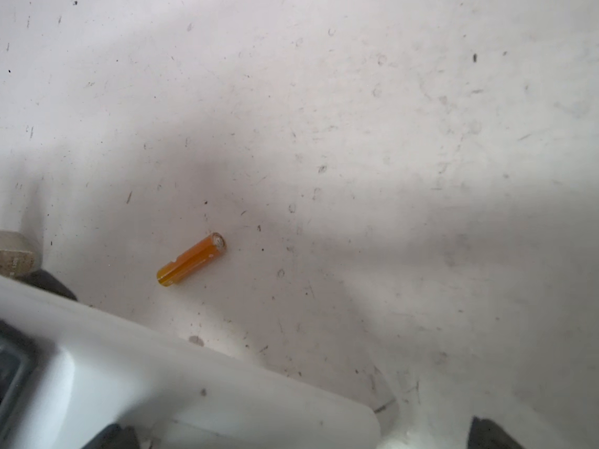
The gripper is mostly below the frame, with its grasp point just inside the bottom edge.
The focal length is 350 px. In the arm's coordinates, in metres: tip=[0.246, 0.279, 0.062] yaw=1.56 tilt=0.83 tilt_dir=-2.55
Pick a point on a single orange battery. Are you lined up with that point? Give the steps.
Single orange battery: at (191, 258)
Where the gripper would land if it went straight down: (326, 419)
Error right in the image ≈ -0.088 m
Error up in the image ≈ 0.056 m
Image right, in the arm's axes = (cos(yaw), sin(yaw)) = (cos(1.56), sin(1.56)) = (0.011, 1.000)
Image up, in the arm's axes = (-sin(yaw), cos(yaw)) = (-1.000, 0.011)
Move = error right × image right + error up × image up = -0.088 × (0.011, 1.000) + 0.056 × (-1.000, 0.011) = (-0.057, -0.087) m
New position = tip + move = (0.246, 0.279) + (-0.057, -0.087) = (0.189, 0.192) m
Distance to move = √((-0.057)² + (-0.087)²) = 0.104 m
Lined up (within 0.02 m)? 0.104 ≥ 0.02, so no
